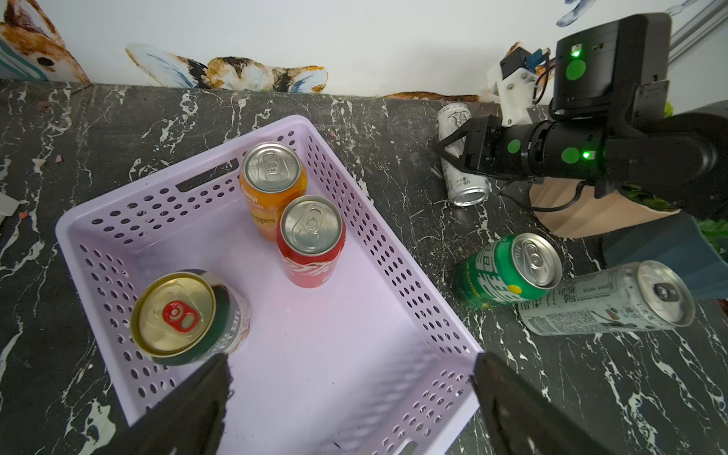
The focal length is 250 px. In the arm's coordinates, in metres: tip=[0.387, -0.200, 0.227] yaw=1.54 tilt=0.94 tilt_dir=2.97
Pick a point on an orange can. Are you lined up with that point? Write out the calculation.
Orange can: at (274, 181)
Where the gripper would land, going straight down: (318, 358)
Error right in the picture: about -0.058 m
Error up in the picture: about 0.140 m
Picture right, in the arm's axes = (cos(yaw), sin(yaw)) = (cos(1.54), sin(1.54)) = (0.031, 1.000)
Picture up, in the arm's axes = (-sin(yaw), cos(yaw)) = (-1.000, 0.031)
Move = error right * picture right + error up * picture up = -0.058 * (0.031, 1.000) + 0.140 * (-1.000, 0.031) = (-0.142, -0.054) m
New position = tip + move = (0.387, -0.200) + (-0.142, -0.054) = (0.245, -0.254) m
Length of the move = sqrt((-0.142)^2 + (-0.054)^2) = 0.152 m
Lined up (within 0.02 m)? 0.152 >= 0.02, so no
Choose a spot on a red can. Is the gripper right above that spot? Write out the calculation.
Red can: at (312, 231)
Where the gripper would land, going straight down: (318, 358)
Error right in the picture: about -0.020 m
Error up in the picture: about 0.095 m
Picture right, in the arm's axes = (cos(yaw), sin(yaw)) = (cos(1.54), sin(1.54)) = (0.031, 1.000)
Picture up, in the arm's axes = (-sin(yaw), cos(yaw)) = (-1.000, 0.031)
Move = error right * picture right + error up * picture up = -0.020 * (0.031, 1.000) + 0.095 * (-1.000, 0.031) = (-0.096, -0.017) m
New position = tip + move = (0.387, -0.200) + (-0.096, -0.017) = (0.291, -0.217) m
Length of the move = sqrt((-0.096)^2 + (-0.017)^2) = 0.097 m
Lined up (within 0.02 m)? 0.097 >= 0.02, so no
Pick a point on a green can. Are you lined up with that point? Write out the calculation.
Green can: at (512, 272)
Where the gripper would land, going straight down: (318, 358)
Error right in the picture: about 0.176 m
Error up in the picture: about 0.071 m
Picture right, in the arm's axes = (cos(yaw), sin(yaw)) = (cos(1.54), sin(1.54)) = (0.031, 1.000)
Picture up, in the arm's axes = (-sin(yaw), cos(yaw)) = (-1.000, 0.031)
Move = error right * picture right + error up * picture up = 0.176 * (0.031, 1.000) + 0.071 * (-1.000, 0.031) = (-0.066, 0.178) m
New position = tip + move = (0.387, -0.200) + (-0.066, 0.178) = (0.321, -0.022) m
Length of the move = sqrt((-0.066)^2 + 0.178^2) = 0.190 m
Lined up (within 0.02 m)? 0.190 >= 0.02, so no
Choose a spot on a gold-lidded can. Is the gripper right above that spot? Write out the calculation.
Gold-lidded can: at (190, 316)
Where the gripper would land, going straight down: (318, 358)
Error right in the picture: about -0.101 m
Error up in the picture: about 0.027 m
Picture right, in the arm's axes = (cos(yaw), sin(yaw)) = (cos(1.54), sin(1.54)) = (0.031, 1.000)
Picture up, in the arm's axes = (-sin(yaw), cos(yaw)) = (-1.000, 0.031)
Move = error right * picture right + error up * picture up = -0.101 * (0.031, 1.000) + 0.027 * (-1.000, 0.031) = (-0.030, -0.100) m
New position = tip + move = (0.387, -0.200) + (-0.030, -0.100) = (0.357, -0.300) m
Length of the move = sqrt((-0.030)^2 + (-0.100)^2) = 0.104 m
Lined up (within 0.02 m)? 0.104 >= 0.02, so no
